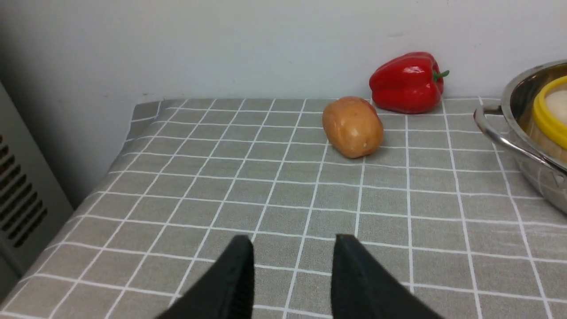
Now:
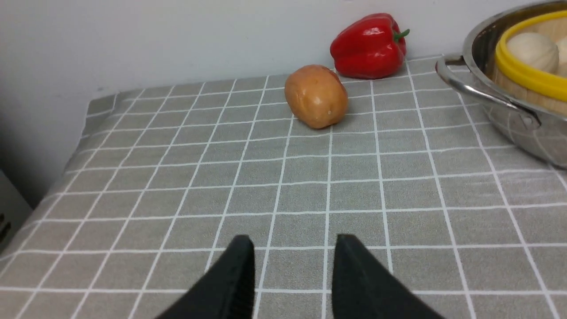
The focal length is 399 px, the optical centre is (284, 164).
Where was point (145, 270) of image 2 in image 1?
[178, 276]
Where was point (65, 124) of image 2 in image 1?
[108, 123]
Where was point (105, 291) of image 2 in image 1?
[140, 291]
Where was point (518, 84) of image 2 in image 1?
[552, 141]
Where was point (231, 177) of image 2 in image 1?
[265, 195]
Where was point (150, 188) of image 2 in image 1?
[188, 197]
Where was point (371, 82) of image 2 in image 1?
[406, 117]
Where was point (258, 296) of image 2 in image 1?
[284, 314]
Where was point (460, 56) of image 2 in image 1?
[498, 106]
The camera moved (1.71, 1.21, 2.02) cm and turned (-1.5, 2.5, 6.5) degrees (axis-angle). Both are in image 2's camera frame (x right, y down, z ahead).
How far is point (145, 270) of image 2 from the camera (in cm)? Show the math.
Match in image 1: (178, 276)
Lens distortion: small
Corrected for the turn = (178, 276) rotated by (1.5, -2.5, -6.5) degrees = (173, 278)
Parallax in x = 173 - 145 = 28 px
Pixels from centre = 173 - 284 = -111 px
Depth = (focal length * move right - pixels from centre * move ahead) / parallax = (399 * 1.71 - (-111) * 2.02) / 28 = (682.29 - (-224.22)) / 28 = 906.51 / 28 = 32.4 cm
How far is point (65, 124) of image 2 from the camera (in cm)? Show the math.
Match in image 1: (108, 123)
Lens distortion: small
Corrected for the turn = (108, 123) rotated by (1.5, -2.5, -6.5) degrees = (82, 133)
Parallax in x = 82 - 65 = 17 px
Pixels from centre = 82 - 284 = -202 px
Depth = (focal length * move right - pixels from centre * move ahead) / parallax = (399 * 1.71 - (-202) * 2.02) / 17 = (682.29 - (-408.04)) / 17 = 1090.33 / 17 = 64.1 cm
